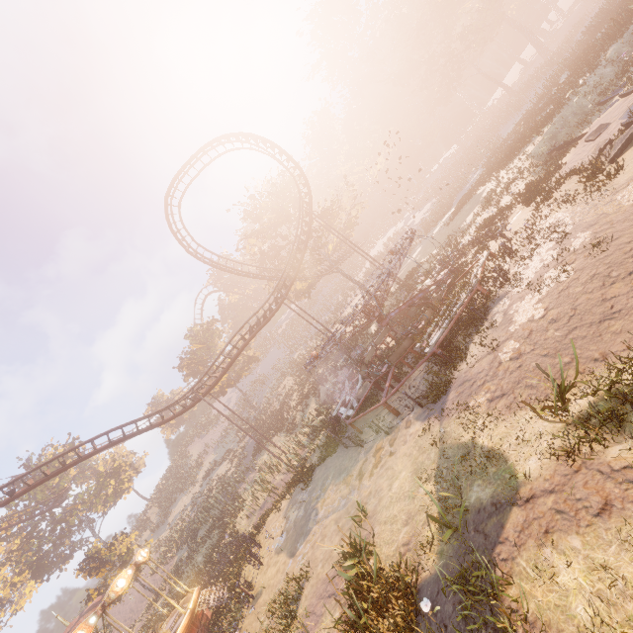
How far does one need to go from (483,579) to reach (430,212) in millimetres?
49585

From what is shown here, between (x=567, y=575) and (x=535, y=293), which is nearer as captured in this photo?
(x=567, y=575)

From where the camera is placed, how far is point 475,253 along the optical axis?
702 inches

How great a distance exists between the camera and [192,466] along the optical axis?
53.3 m

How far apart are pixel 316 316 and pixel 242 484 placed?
125 feet

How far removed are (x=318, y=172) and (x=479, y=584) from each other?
7452cm

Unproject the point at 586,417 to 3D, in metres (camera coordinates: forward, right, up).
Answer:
(5.86, 4.99, -1.88)

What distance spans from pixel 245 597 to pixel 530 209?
2158 cm

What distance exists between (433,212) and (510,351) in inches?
1635

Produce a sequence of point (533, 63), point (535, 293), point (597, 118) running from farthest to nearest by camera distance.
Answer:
point (533, 63) > point (597, 118) > point (535, 293)

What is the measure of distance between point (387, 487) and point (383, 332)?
12607 millimetres

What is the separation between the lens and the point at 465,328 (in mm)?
12531

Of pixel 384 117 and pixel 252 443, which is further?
pixel 384 117

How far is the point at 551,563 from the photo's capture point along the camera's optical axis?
460 cm

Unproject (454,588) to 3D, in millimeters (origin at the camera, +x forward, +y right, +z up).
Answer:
(5289, 2306, -4554)

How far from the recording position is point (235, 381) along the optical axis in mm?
42875

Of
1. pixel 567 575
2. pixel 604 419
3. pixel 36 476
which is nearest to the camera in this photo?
pixel 567 575

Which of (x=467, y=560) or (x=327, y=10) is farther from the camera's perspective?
(x=327, y=10)

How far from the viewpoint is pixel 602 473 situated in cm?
490

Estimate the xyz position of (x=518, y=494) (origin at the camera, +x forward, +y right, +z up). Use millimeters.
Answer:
(5754, 3677, -3228)

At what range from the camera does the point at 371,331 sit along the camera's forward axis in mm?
29984

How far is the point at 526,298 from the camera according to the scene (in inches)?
394

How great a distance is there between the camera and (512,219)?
55.0 ft
